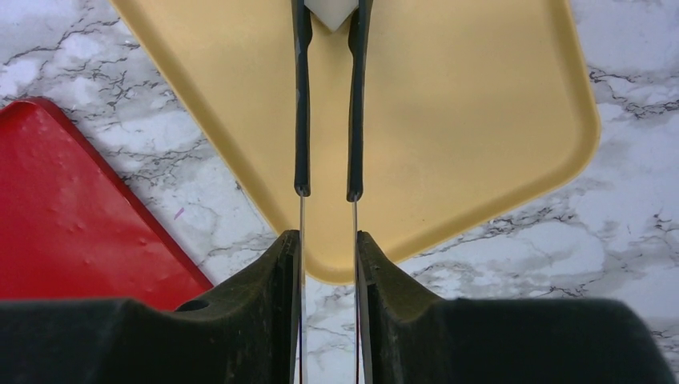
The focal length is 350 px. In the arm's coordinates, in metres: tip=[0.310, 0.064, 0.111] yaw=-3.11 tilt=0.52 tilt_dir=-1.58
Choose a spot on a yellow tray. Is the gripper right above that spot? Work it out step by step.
Yellow tray: pixel (482, 119)
Spot straight below the gripper: (331, 173)
Error right in the picture ≈ 0.100 m
Error up in the picture ≈ 0.036 m
Picture right, in the arm's axes = (cos(yaw), sin(yaw)) = (cos(-3.11), sin(-3.11)) = (-1.000, -0.032)
Picture up, in the arm's axes = (-sin(yaw), cos(yaw)) = (0.032, -1.000)
Move = error right × picture right + error up × picture up = 0.100 × (-1.000, -0.032) + 0.036 × (0.032, -1.000) = (-0.099, -0.039) m
New position = tip + move = (0.310, 0.064) + (-0.099, -0.039) = (0.211, 0.025) m
Distance to move = √((-0.099)² + (-0.039)²) = 0.106 m
Lined up (within 0.02 m)? 0.106 ≥ 0.02, so no
